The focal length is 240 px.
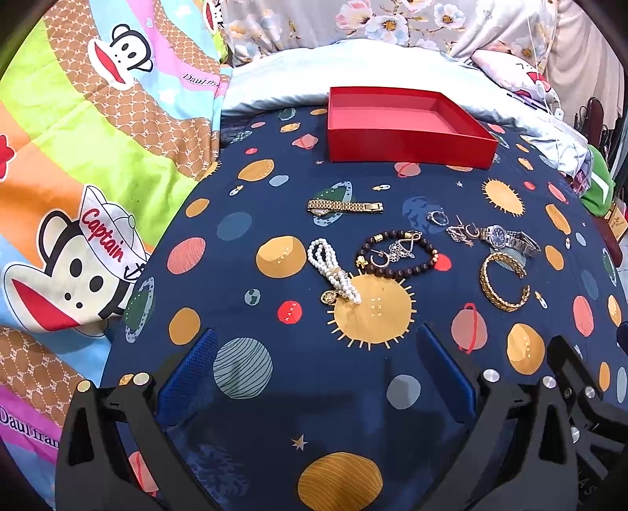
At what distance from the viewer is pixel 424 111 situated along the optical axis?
0.408 m

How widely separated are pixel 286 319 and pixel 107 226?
0.274 metres

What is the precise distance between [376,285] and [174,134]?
1.453 feet

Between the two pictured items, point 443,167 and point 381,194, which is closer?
point 381,194

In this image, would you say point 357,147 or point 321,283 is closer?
point 321,283

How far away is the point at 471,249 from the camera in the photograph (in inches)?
7.91

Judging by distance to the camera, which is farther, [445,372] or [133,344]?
[133,344]

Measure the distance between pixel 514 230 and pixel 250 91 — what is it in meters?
0.603

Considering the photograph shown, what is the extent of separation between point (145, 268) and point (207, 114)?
37.0 cm

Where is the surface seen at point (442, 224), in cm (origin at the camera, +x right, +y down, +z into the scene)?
(13.0, -3.2, 22.1)

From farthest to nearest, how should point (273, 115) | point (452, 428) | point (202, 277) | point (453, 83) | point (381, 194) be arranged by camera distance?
point (453, 83) → point (273, 115) → point (381, 194) → point (202, 277) → point (452, 428)

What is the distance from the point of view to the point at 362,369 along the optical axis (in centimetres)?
15.2

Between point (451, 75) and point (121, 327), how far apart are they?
1.115 meters

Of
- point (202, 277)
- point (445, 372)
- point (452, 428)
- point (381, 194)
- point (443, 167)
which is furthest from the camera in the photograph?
point (443, 167)

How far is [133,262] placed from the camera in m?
0.267

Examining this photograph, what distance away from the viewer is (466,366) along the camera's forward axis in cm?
7.0

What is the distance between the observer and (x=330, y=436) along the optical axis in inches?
4.95

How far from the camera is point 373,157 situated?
0.950ft

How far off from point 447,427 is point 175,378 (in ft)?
0.544

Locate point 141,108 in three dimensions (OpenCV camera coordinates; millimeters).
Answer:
(-333, -283, 313)

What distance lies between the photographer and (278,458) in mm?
118

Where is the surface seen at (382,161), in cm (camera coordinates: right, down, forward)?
(9.0, -12.3, 29.2)

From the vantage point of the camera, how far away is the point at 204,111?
0.420 metres
